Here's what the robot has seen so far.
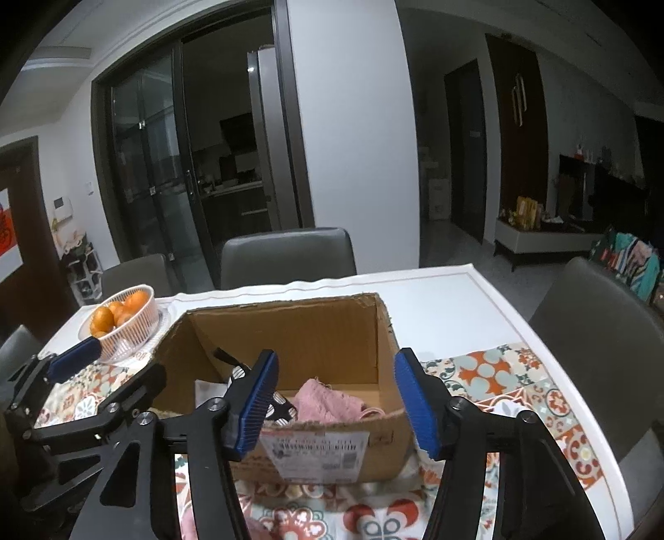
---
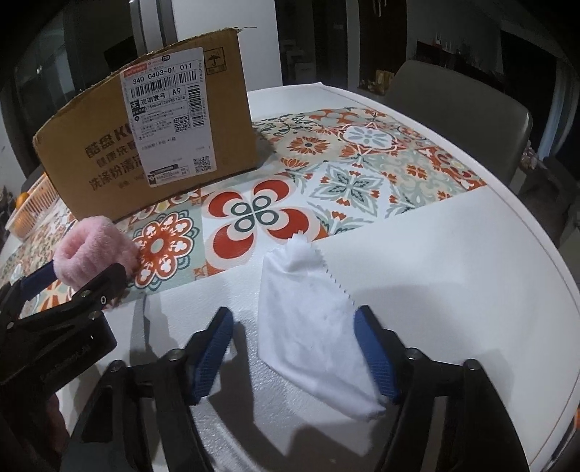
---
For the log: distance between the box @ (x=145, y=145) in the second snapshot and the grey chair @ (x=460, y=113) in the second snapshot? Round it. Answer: I'd say 0.5 m.
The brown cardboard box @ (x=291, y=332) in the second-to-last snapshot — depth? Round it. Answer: I'd estimate 0.3 m.
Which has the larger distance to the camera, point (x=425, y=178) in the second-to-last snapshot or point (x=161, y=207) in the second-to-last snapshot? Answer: Point (x=425, y=178) in the second-to-last snapshot is more distant.
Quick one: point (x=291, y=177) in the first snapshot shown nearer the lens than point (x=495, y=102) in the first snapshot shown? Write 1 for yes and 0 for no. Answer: 1
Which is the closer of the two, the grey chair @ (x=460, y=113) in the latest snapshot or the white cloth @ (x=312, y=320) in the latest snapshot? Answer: The white cloth is nearer the lens.
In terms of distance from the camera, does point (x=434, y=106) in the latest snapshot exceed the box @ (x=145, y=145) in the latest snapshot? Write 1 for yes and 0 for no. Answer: 1
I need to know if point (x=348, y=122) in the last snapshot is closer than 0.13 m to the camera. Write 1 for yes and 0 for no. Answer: 0
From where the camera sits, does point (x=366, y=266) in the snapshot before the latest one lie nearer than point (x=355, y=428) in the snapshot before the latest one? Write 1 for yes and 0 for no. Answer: 0
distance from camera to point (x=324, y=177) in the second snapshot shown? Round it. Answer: The camera is 0.2 m from point (x=324, y=177) in the second snapshot shown.
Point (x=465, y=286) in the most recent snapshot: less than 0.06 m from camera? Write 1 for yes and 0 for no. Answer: 0
